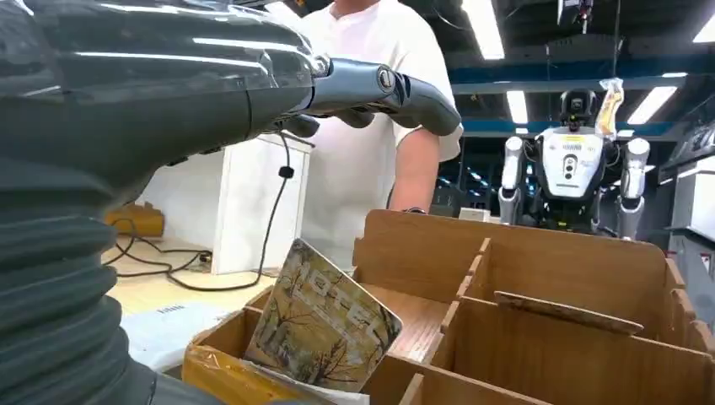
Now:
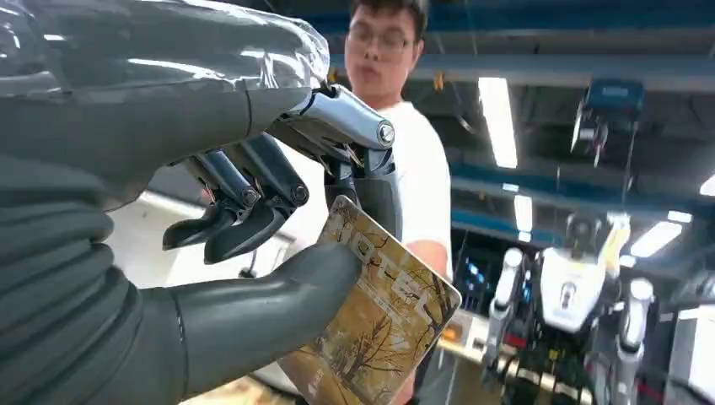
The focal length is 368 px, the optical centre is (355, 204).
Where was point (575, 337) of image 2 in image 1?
[580, 205]
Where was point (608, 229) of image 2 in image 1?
[602, 95]
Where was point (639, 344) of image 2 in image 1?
[639, 197]
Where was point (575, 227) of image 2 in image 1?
[570, 101]
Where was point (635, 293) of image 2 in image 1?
[632, 149]
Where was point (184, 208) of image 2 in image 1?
hidden
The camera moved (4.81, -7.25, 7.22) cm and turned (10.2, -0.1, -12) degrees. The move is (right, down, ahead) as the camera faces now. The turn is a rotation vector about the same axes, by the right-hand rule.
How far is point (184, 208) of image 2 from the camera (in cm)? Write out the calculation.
In image 1: hidden, so can't triangulate
Estimated depth ≈ 55.4 cm
